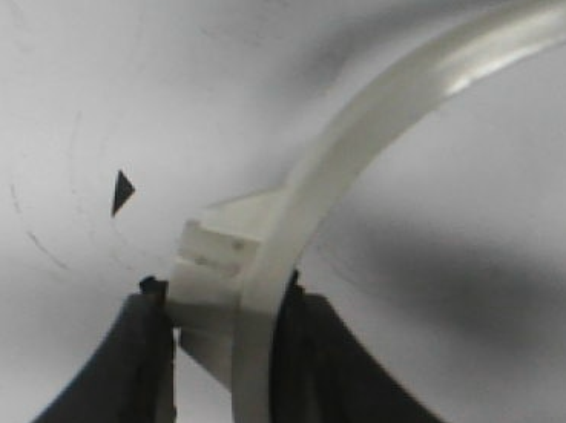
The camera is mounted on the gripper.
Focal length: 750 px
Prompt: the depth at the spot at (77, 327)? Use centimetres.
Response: The camera is 17.5 cm from the spot at (77, 327).

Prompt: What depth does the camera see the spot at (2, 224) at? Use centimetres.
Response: It's about 17.0 cm away.

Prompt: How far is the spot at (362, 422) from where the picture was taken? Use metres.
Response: Close to 0.084 m.

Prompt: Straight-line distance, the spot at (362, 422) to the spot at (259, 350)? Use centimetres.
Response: 4.2 cm

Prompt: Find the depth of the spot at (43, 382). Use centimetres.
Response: 17.9 cm.

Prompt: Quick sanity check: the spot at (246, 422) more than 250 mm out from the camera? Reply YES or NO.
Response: NO

